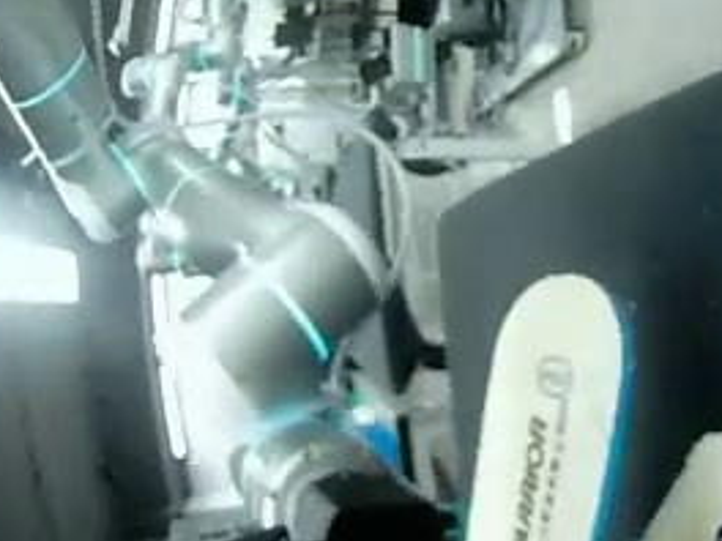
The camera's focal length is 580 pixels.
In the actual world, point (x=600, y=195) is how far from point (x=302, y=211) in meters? Roughly 0.219 meters in a straight line.
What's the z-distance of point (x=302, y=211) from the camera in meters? 0.443 meters or so.
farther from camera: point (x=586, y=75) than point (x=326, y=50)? No
